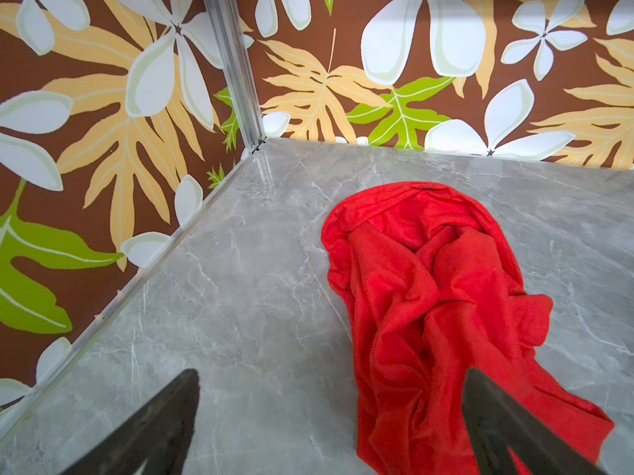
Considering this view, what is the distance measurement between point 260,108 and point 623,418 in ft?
2.12

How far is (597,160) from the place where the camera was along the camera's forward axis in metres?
0.42

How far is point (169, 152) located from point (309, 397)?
38.2 cm

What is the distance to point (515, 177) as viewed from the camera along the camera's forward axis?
0.40 meters

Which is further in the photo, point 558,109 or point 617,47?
point 558,109

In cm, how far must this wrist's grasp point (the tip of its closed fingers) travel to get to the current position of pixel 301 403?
15.9

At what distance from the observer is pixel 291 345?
26.3 cm

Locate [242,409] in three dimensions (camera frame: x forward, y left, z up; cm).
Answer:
(23.1, 6.3, -13.7)

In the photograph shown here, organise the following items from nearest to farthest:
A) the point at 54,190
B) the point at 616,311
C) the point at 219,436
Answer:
the point at 219,436 → the point at 616,311 → the point at 54,190

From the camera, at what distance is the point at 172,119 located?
1.364 feet

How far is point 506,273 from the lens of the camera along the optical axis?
236 mm

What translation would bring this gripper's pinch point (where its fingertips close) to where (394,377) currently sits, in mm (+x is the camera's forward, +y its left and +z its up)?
(79, -47, -36)

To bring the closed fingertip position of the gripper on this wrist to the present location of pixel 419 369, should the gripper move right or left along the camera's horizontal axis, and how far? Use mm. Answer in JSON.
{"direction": "right", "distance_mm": 62}

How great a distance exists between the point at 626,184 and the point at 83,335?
0.76 meters

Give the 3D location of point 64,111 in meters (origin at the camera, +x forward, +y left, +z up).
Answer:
(0.289, 0.261, 0.123)

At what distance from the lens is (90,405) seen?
24.8cm

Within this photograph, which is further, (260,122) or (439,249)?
(260,122)

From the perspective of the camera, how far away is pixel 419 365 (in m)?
0.17

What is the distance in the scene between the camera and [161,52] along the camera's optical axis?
379mm

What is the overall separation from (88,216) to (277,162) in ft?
0.91

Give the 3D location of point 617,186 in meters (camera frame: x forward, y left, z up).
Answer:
(0.362, -0.436, 0.069)

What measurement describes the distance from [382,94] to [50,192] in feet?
1.56

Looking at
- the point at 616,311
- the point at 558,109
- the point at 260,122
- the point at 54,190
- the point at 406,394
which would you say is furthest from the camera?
the point at 260,122

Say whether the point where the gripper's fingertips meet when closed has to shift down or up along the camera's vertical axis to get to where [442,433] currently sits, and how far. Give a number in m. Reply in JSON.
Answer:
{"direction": "down", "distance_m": 0.048}

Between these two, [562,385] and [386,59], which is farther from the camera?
[386,59]

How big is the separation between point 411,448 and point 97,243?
0.39 metres

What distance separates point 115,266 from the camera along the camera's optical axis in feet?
1.21
